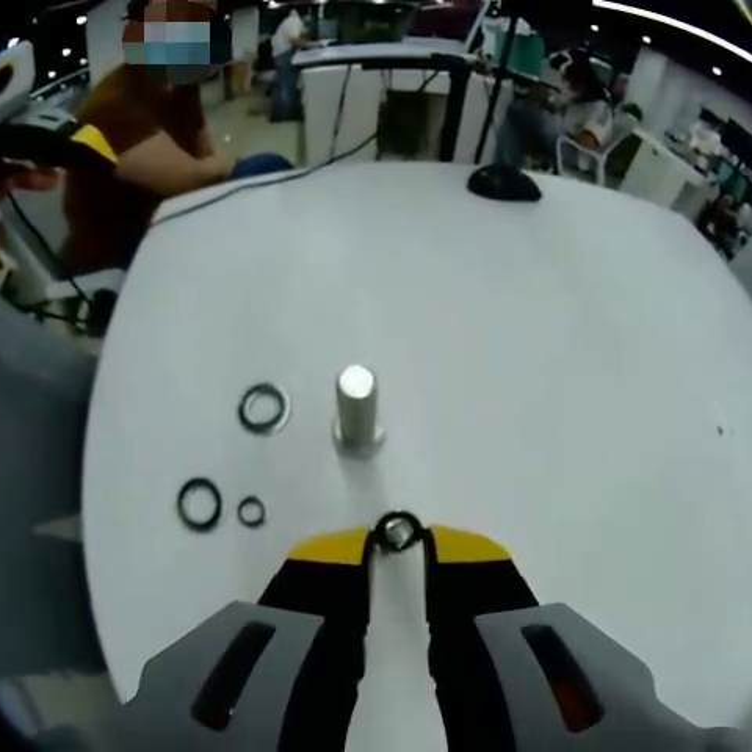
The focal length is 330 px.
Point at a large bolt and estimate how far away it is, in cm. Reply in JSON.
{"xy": [356, 412], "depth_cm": 15.5}
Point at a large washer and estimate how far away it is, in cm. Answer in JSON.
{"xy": [263, 409], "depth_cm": 20.7}
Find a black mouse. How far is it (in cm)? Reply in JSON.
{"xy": [503, 182], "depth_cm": 35.2}
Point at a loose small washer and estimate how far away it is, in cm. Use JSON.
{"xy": [251, 511], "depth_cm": 17.4}
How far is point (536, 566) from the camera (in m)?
0.17
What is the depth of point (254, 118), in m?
2.60
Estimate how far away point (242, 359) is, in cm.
22.5
